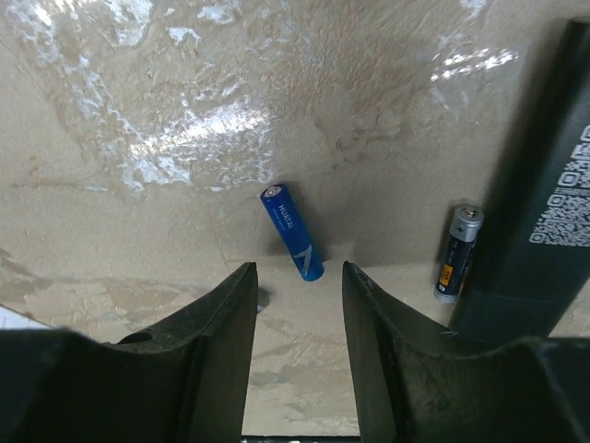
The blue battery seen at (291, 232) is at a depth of 14 cm.
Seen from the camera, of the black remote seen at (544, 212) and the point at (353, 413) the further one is the point at (353, 413).
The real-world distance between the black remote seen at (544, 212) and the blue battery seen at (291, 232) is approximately 8 cm.
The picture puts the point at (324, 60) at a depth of 11 cm.
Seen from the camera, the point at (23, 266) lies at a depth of 19 cm.
